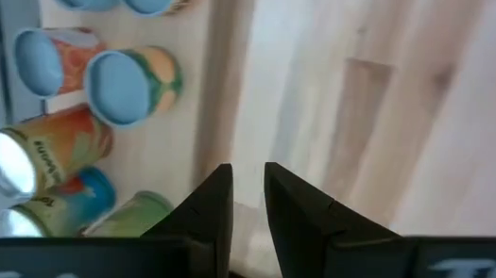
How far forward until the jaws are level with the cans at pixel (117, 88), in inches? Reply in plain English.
Roughly 6.1 inches ahead of the tips.
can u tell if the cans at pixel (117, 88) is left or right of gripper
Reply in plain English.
Easy: left.
